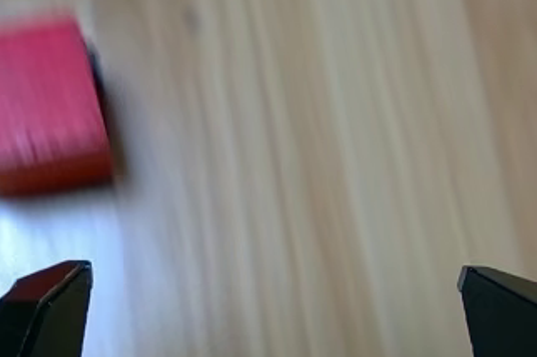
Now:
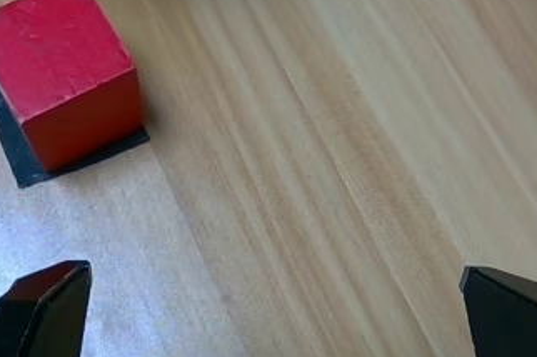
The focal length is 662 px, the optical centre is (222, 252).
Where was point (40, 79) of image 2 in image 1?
[1, 123]
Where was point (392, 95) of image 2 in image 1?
[374, 214]
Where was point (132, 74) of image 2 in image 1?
[100, 140]
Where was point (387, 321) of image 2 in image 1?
out of view
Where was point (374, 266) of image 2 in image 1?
out of view
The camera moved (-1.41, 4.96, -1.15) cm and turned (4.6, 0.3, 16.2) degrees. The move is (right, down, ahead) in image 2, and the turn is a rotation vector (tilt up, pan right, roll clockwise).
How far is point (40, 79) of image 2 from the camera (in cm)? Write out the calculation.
In image 1: (1, 123)
Lens distortion: small
With the camera's turn undone = (1, 123) rotated by (-4.6, -0.3, -16.2) degrees = (-21, 243)
Parallax in y = 243 - 79 = 164 px
Pixels from centre = 243 - 252 = -9 px
Depth = (focal length × move down - pixels from centre × move ahead) / parallax = (662 × 4.96 - (-9) × (-1.15)) / 164 = (3283.52 - 10.35) / 164 = 3273.17 / 164 = 20.0 cm
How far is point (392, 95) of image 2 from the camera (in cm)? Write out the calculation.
In image 1: (374, 214)
Lens distortion: small
With the camera's turn undone = (374, 214) rotated by (-4.6, -0.3, -16.2) degrees = (361, 226)
Parallax in y = 226 - 95 = 131 px
Pixels from centre = 226 - 252 = -26 px
Depth = (focal length × move down - pixels from centre × move ahead) / parallax = (662 × 4.96 - (-26) × (-1.15)) / 131 = (3283.52 - 29.9) / 131 = 3253.62 / 131 = 24.8 cm
